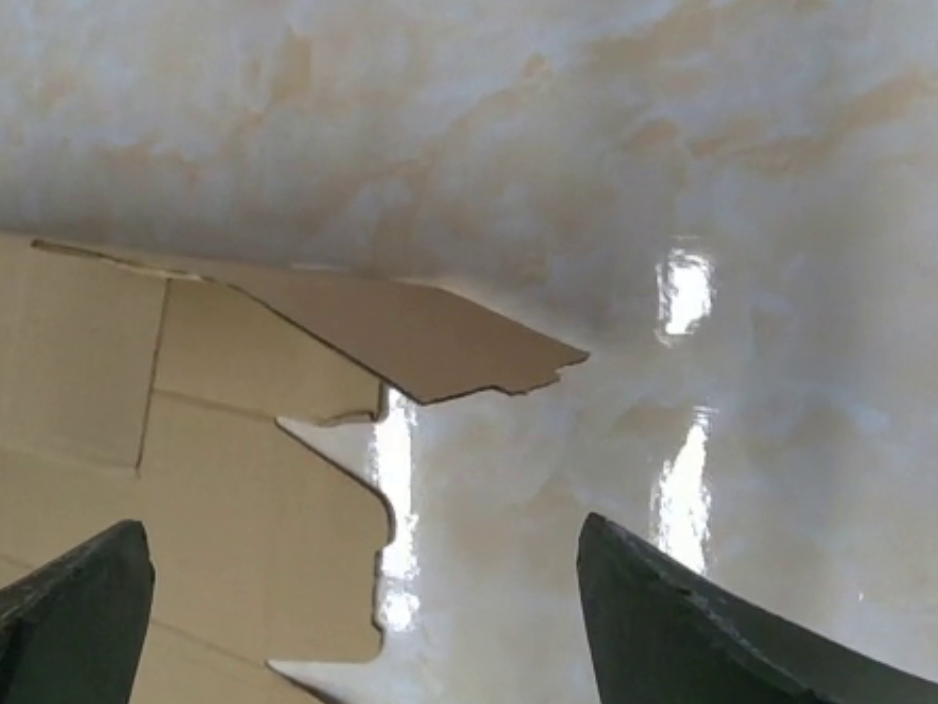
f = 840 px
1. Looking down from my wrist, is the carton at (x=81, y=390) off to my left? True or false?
true
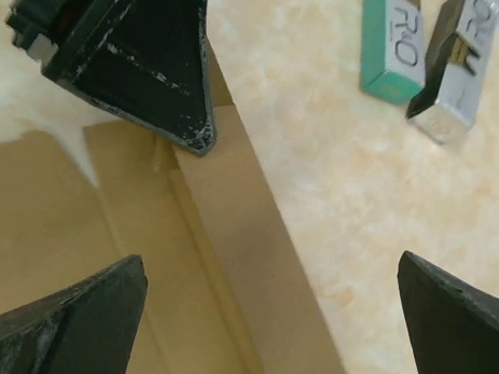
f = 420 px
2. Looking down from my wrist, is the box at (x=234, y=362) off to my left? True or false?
true
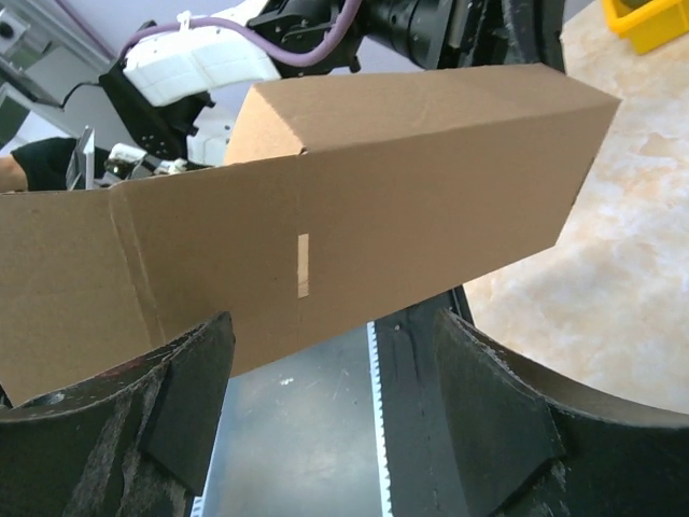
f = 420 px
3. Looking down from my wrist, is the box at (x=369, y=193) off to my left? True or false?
false
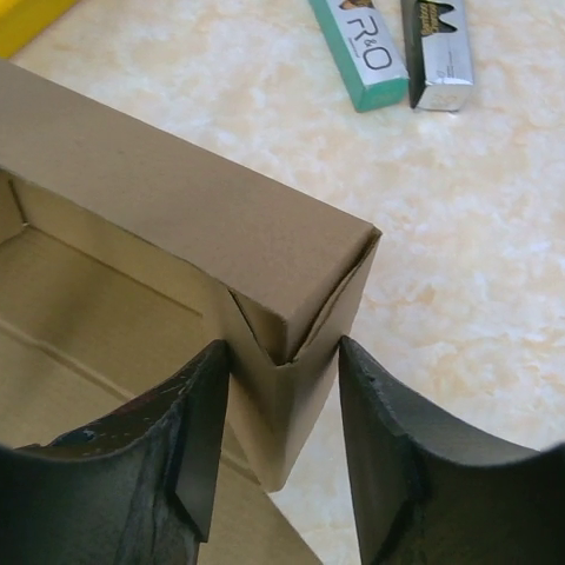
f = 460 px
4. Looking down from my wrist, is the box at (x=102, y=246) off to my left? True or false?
true
